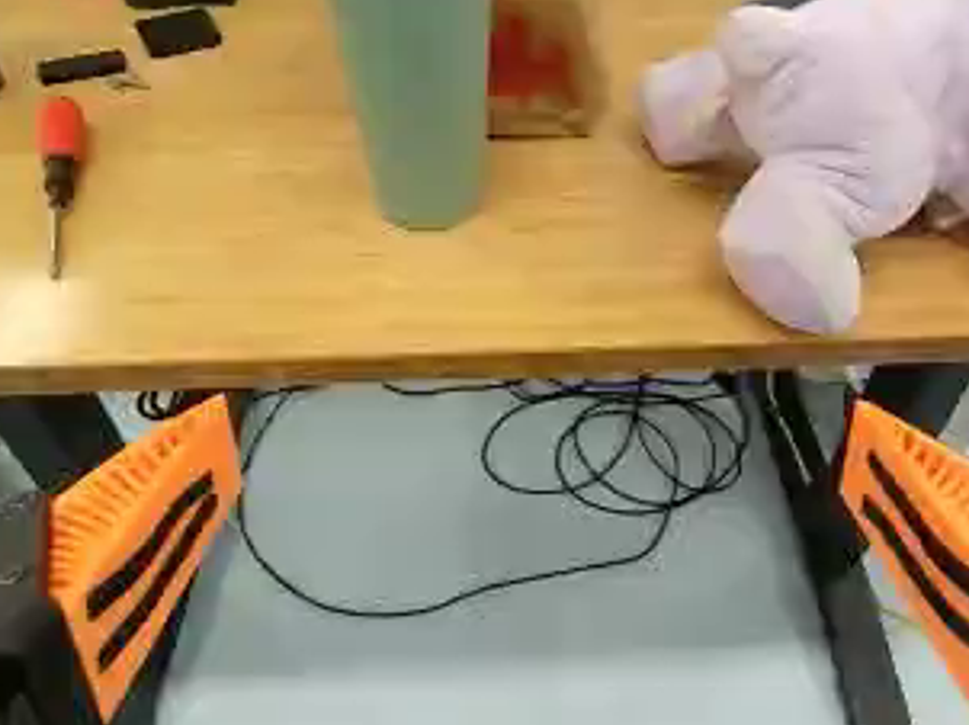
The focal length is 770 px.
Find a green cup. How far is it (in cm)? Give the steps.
Location: (409, 78)
Edge pixels: (346, 81), (490, 49)
Size in pixels = sqrt((490 - 346)**2 + (81 - 49)**2) = 148 px
Physical size ~ 7.7 cm
Distance = focal length * physical size / size in pixels = 770 * 7.7 / 148 = 40.1 cm
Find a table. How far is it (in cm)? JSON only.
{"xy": [611, 242], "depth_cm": 45.3}
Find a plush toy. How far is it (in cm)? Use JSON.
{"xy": [944, 113], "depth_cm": 40.8}
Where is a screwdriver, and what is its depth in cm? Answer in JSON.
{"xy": [62, 145], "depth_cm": 49.6}
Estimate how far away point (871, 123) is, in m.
0.383
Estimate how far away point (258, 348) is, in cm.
38.7
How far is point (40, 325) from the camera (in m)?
0.399
